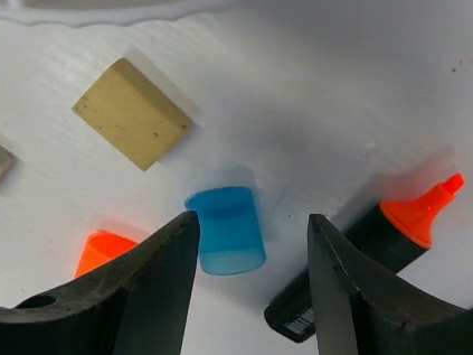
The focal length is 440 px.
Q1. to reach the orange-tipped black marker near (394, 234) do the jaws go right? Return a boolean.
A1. True

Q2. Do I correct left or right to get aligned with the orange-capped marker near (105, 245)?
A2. Left.

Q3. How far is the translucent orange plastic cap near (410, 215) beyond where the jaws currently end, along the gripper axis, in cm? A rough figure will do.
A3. 1 centimeter.

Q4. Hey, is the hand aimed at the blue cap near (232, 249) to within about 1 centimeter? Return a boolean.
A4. False

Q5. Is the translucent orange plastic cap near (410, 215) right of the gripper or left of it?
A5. Right.

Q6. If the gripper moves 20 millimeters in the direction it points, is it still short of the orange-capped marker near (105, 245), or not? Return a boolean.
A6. False

